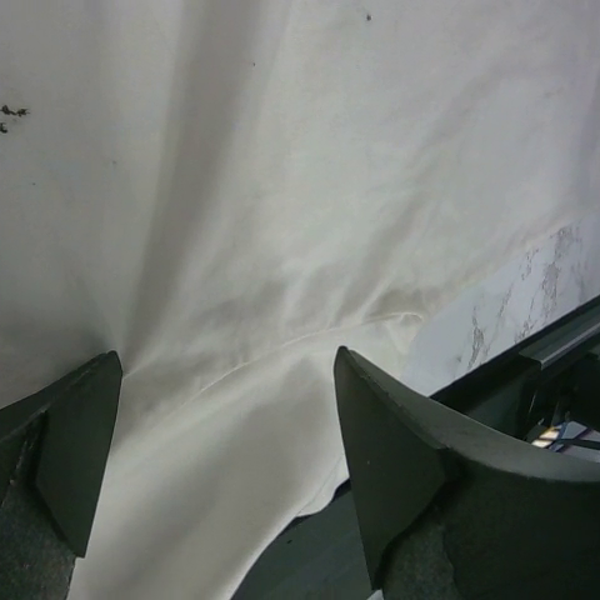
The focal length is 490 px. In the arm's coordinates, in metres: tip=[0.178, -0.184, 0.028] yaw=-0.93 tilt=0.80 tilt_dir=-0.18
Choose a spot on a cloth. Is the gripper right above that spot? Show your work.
Cloth: pixel (230, 188)
Where the gripper would land: (185, 338)
Gap right in the image ≈ 0.019 m
Gap up in the image ≈ 0.048 m
Image right, in the arm's axes = (cos(yaw), sin(yaw)) = (cos(-0.93), sin(-0.93)) = (0.598, -0.802)
Image up, in the arm's axes = (-sin(yaw), cos(yaw)) = (0.802, 0.598)
Move = gap right × image right + gap up × image up = 0.019 × (0.598, -0.802) + 0.048 × (0.802, 0.598) = (0.050, 0.013) m
New position = tip + move = (0.178, -0.184) + (0.050, 0.013) = (0.228, -0.171) m
Length of the move = √(0.050² + 0.013²) = 0.052 m
Lined up (within 0.02 m)? 0.052 ≥ 0.02, so no
